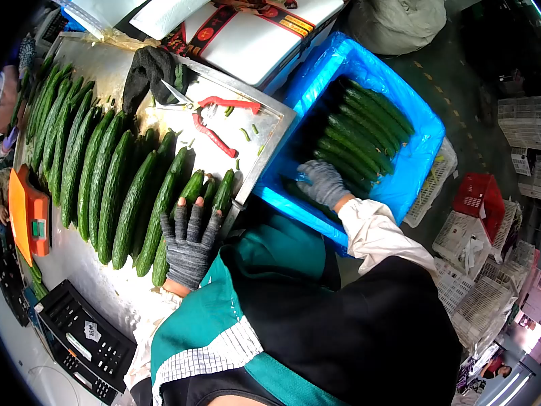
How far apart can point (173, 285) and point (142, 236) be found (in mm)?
129

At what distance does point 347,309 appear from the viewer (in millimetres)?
179

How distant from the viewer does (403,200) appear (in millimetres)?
450

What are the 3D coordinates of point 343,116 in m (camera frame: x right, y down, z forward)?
(0.201, -0.245, 0.525)

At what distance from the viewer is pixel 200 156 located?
0.390 m

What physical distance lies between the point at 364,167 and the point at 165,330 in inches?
23.78

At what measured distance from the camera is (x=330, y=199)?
0.432m

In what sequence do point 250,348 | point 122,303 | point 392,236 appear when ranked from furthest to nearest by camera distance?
point 122,303
point 392,236
point 250,348

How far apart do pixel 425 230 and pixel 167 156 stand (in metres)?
1.807

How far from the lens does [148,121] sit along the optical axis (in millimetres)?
368

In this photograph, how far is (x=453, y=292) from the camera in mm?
976

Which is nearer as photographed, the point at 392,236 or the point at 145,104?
the point at 392,236

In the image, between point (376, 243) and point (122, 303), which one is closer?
point (376, 243)

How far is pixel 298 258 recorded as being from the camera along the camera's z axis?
35.2 centimetres

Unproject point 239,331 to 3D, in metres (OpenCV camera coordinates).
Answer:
(-0.030, 0.114, 0.158)

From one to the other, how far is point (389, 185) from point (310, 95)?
360mm

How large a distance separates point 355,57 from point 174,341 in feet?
2.081

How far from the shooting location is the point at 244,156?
0.389 m

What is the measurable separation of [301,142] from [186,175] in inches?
13.27

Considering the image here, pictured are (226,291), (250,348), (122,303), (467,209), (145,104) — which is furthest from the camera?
(467,209)

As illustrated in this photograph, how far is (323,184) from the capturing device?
0.436 meters

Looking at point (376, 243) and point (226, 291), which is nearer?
point (226, 291)

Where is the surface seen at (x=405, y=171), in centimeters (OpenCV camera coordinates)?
(38.2, -9.1, 49.7)
